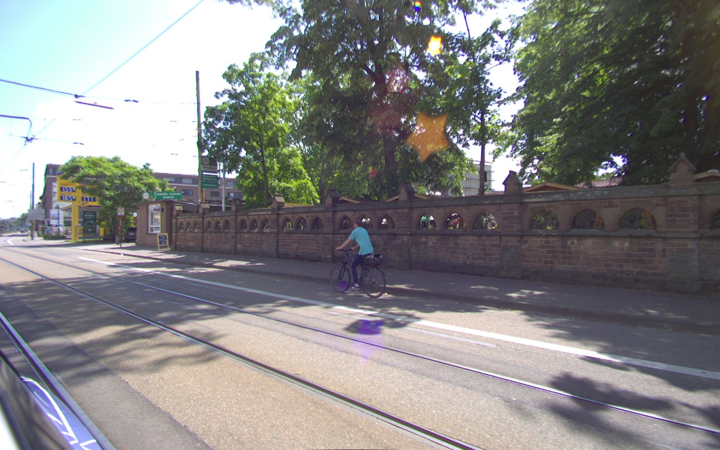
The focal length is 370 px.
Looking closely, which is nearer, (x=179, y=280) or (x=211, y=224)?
(x=179, y=280)

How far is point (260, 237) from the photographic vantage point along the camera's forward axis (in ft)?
58.0

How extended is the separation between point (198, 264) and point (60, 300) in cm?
857

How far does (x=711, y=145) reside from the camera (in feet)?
36.2

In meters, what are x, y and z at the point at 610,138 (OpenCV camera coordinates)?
(8.44, -2.72, 12.32)

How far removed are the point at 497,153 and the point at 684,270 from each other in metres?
25.8

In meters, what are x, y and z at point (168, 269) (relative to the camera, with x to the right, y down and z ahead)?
(-7.32, 1.74, 14.76)

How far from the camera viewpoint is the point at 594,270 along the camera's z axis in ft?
29.0

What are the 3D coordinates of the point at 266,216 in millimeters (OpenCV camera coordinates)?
(-4099, -339, 17450)

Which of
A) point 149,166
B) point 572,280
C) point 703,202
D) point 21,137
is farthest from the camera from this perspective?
point 149,166

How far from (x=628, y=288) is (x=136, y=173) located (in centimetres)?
4366

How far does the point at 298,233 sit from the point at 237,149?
6.45 metres

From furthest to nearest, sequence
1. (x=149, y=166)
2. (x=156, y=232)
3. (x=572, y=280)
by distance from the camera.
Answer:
1. (x=149, y=166)
2. (x=156, y=232)
3. (x=572, y=280)

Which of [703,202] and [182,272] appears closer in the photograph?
[703,202]

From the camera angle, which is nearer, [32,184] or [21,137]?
[21,137]

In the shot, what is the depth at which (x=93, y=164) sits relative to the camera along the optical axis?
37348 millimetres

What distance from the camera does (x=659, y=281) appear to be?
7975 mm

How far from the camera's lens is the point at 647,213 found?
9.59 m

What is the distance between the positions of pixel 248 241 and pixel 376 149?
7600 mm

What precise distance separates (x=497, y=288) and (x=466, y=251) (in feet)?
6.89

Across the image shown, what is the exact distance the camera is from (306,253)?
50.8 ft

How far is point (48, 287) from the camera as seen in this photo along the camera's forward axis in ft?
32.0

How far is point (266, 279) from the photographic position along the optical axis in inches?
469
